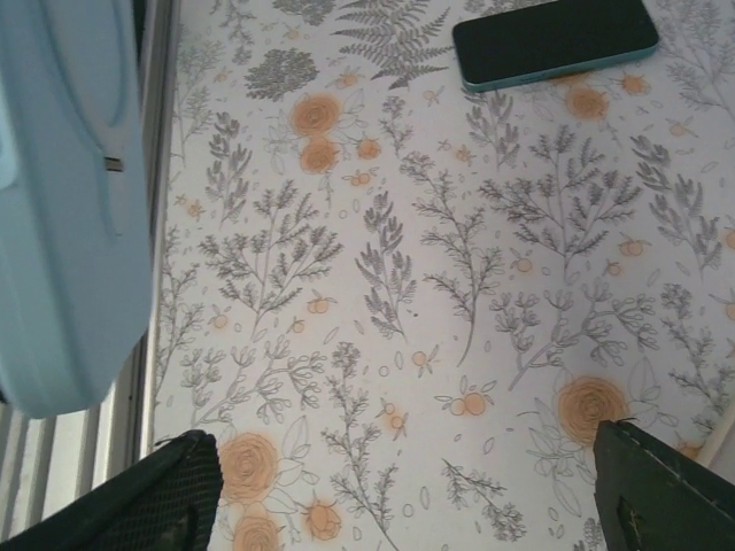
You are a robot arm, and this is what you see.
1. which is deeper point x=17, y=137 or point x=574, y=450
Point x=574, y=450.
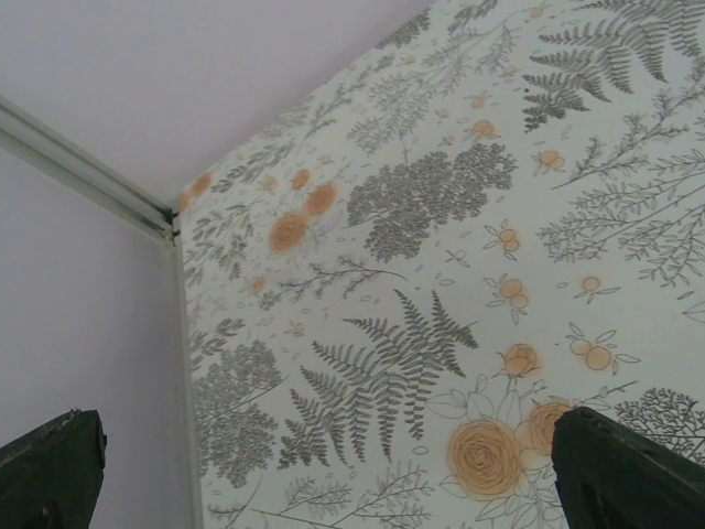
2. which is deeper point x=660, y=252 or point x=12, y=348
Point x=12, y=348.
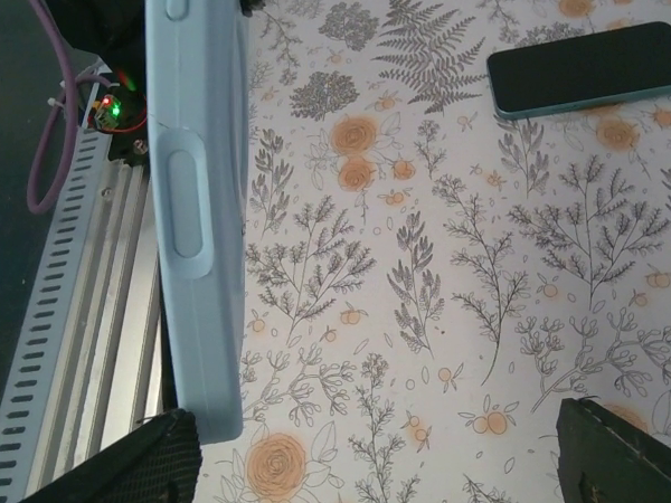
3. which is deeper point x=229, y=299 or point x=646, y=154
Point x=646, y=154.
